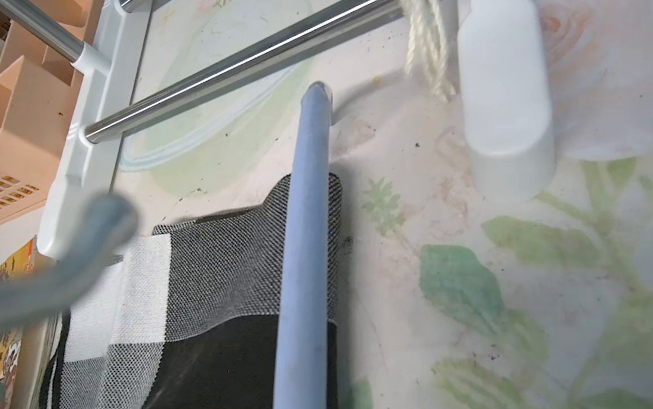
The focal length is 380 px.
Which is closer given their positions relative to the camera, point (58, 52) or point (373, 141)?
point (373, 141)

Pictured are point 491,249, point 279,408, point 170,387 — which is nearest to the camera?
point 279,408

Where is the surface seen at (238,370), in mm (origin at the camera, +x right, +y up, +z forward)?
(-50, -88, 201)

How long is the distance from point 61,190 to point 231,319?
23.1cm

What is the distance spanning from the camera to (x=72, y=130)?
36.0cm

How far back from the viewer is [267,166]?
11.06 inches

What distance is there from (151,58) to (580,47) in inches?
15.41

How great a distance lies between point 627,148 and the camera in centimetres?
18.3

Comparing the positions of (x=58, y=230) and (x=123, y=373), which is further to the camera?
(x=58, y=230)

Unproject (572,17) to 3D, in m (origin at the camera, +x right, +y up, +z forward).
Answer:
(0.123, 0.086, 0.219)

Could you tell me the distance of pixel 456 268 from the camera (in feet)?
0.631

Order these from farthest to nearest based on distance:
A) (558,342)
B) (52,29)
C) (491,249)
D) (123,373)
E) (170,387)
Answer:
(52,29) → (123,373) → (170,387) → (491,249) → (558,342)

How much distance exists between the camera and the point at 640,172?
0.177 meters

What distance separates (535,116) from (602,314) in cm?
7.8

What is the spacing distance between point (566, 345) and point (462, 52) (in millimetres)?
126

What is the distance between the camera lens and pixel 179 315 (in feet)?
0.793

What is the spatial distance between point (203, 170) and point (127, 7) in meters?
0.239

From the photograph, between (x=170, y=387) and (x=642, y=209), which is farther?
(x=170, y=387)

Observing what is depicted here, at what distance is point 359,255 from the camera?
0.713 feet

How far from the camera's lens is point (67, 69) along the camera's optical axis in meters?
0.410

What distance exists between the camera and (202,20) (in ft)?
1.309

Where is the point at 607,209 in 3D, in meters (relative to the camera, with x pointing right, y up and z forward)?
(0.118, -0.003, 0.176)

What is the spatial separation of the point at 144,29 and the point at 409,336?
17.24 inches
